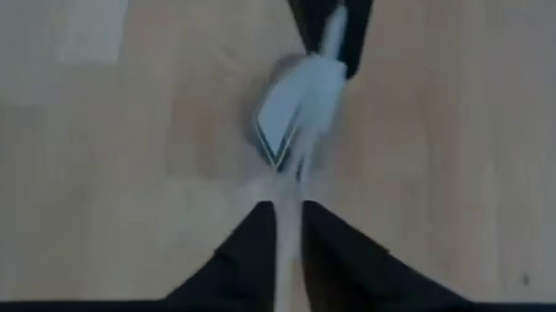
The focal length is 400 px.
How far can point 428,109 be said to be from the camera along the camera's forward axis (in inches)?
10.75

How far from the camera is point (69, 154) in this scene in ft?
0.83

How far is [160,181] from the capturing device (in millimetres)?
253

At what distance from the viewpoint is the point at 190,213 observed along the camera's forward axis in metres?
0.25

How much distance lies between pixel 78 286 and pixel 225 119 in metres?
0.14

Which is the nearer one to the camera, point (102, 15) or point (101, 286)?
point (101, 286)

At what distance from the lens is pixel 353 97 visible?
0.27 meters

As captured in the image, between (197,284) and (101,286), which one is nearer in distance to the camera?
(197,284)

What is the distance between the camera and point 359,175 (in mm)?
262

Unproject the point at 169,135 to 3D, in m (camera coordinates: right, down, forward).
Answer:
(-0.072, -0.013, 0.259)

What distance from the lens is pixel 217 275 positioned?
65mm

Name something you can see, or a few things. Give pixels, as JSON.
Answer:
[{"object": "bag", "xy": [292, 112]}]

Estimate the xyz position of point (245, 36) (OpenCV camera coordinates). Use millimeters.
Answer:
(-23, -83, 276)

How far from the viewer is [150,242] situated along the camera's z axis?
0.804 feet

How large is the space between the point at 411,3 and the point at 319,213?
24.1 centimetres

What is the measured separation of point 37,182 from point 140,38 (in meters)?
0.12

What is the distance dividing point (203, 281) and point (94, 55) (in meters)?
0.25
